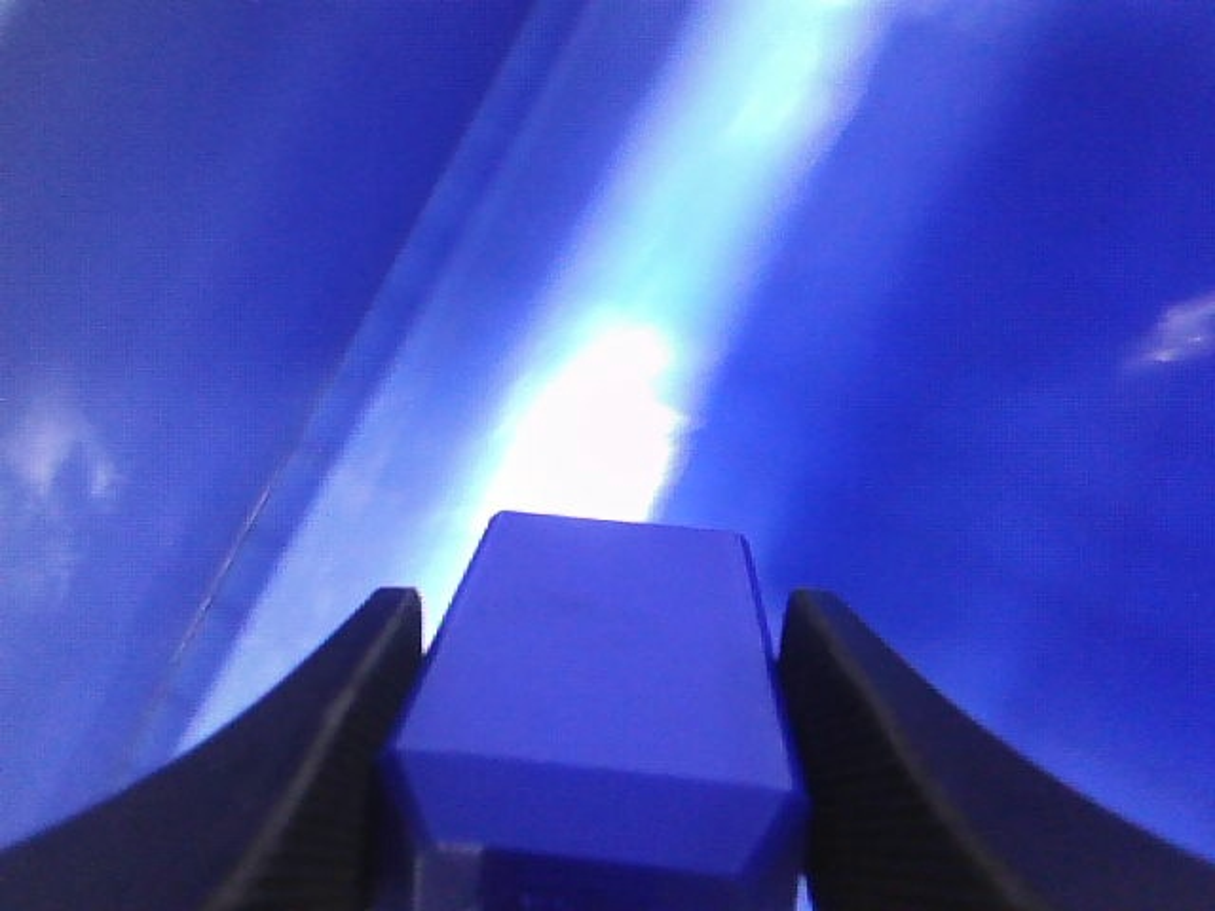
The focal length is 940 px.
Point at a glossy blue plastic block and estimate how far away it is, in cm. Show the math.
Position in the image: (593, 760)
Edge pixels: (409, 711), (779, 711)
Apparent size = 779 - 409 = 370 px
Actual size ≈ 3.8 cm
Distance = focal length × actual size / apparent size = 940 × 3.8 / 370 = 9.7 cm
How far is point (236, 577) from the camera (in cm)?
32.7
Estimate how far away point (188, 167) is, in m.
0.24
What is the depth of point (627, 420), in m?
0.32
